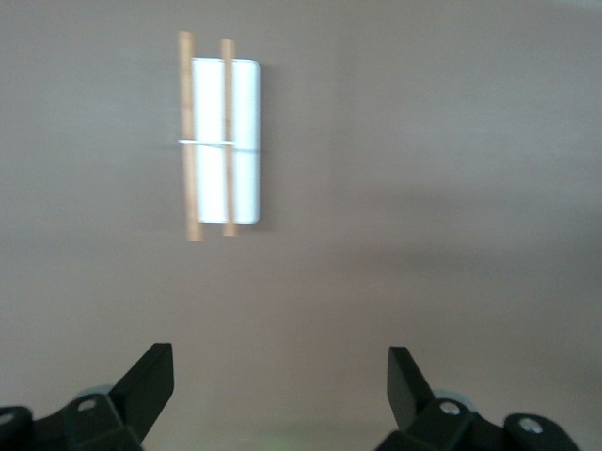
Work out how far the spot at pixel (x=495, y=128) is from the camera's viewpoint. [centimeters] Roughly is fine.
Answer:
56 cm
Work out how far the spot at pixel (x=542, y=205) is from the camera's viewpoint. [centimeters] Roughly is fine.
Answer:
58 cm
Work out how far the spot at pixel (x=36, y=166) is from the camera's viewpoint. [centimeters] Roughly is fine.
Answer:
55 cm
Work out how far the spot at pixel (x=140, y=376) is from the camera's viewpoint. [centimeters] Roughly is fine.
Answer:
12 cm
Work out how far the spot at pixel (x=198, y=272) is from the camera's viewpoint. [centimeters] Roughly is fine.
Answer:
59 cm
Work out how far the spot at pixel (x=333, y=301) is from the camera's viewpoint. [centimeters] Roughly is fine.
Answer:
60 cm
